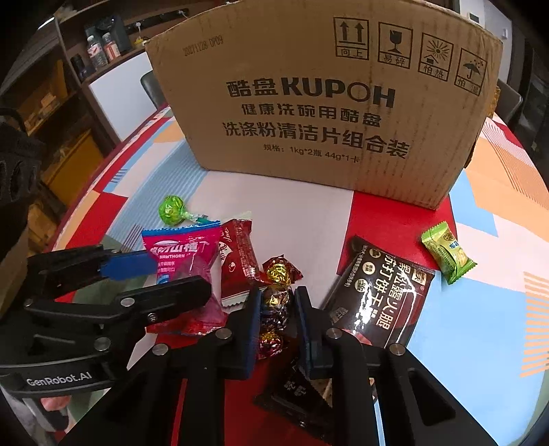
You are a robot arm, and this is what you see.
What's the distance to point (413, 240) from the camera position?
A) 18.9 cm
B) 13.0 cm
C) 27.4 cm
D) 9.0 cm
B
Guess how far point (131, 319) is from the lens.
A) 6.7 cm
B) 4.4 cm
A
Would you say point (288, 410) lies more than 3.8 cm from where the camera is?
A) Yes
B) No
A
Depth ordering question: point (266, 410) in front of point (138, 268) relative to the camera?
A) No
B) Yes
B
the depth at point (393, 304)?
A) 5.9 cm
B) 9.9 cm
B
What distance separates point (302, 203) from the camera?
A) 16.2 cm
B) 31.3 cm
C) 8.4 cm
A
How far is point (302, 203) from point (413, 240)?
A) 17.6 cm
B) 9.0 cm
C) 34.7 cm
B
